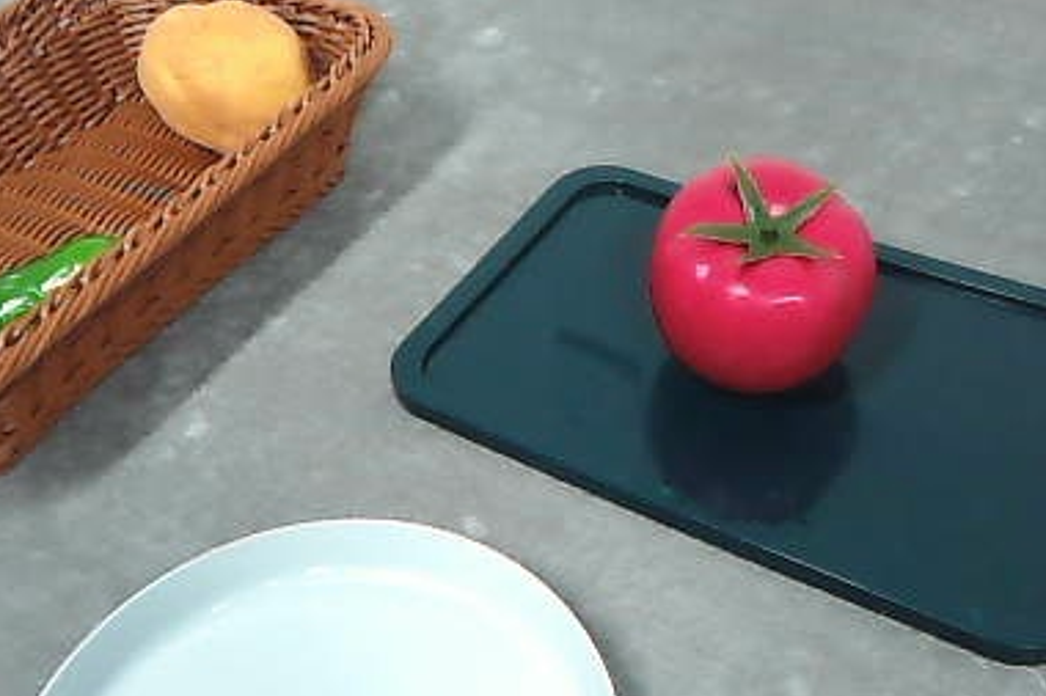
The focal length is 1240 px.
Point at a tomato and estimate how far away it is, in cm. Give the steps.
Position in the image: (761, 273)
Endpoints: (763, 158), (763, 392)
Size in pixels = 392 - 158 = 234 px
Actual size ~ 8.3 cm
Depth = focal length * actual size / size in pixels = 1240 * 8.3 / 234 = 44.0 cm
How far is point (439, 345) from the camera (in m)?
0.495
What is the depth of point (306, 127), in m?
0.502
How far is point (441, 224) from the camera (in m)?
0.553
